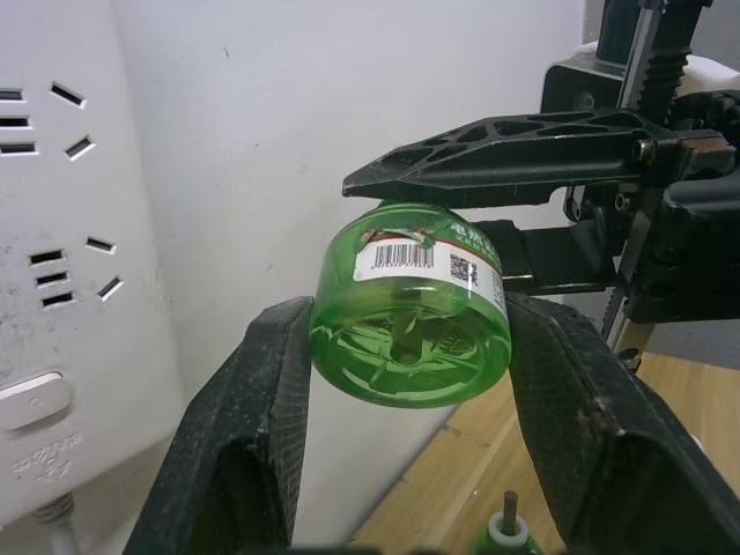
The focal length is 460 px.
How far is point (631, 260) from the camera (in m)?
0.113
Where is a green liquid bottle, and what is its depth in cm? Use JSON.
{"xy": [409, 324], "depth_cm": 8.6}
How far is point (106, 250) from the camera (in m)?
0.144
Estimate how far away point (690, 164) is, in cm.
9.8
